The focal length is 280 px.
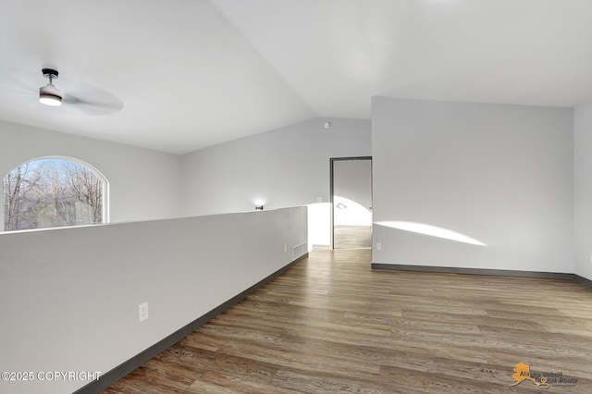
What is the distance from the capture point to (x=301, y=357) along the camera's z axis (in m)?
2.08

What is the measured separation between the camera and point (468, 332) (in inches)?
95.7

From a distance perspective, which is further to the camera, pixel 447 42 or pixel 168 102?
pixel 168 102

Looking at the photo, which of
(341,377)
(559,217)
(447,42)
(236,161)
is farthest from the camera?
(236,161)

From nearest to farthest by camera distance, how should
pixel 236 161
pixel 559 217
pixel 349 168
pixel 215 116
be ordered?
pixel 559 217, pixel 215 116, pixel 236 161, pixel 349 168

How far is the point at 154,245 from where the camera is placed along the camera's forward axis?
2133 millimetres

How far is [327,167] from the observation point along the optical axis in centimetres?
643

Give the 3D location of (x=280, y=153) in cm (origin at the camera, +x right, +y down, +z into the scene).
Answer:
(-37, -104, 679)

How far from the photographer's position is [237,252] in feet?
10.6

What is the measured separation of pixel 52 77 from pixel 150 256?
98.8 inches

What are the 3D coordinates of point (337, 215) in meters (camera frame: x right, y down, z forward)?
(1.62, 0.75, 11.06)

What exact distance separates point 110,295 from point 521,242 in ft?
16.6

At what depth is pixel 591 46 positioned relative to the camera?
251 cm

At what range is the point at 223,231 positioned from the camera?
2.97 metres

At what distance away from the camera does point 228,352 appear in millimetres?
2152

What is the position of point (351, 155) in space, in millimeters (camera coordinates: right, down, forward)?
(1232, -922, 6285)

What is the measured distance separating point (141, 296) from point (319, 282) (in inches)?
96.7

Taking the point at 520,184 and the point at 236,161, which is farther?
the point at 236,161

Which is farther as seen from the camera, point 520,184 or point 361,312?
point 520,184

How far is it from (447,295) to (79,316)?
358 cm

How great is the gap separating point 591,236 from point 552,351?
2.46m

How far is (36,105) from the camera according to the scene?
3.84 meters

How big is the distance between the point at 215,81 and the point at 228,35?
41.5 inches
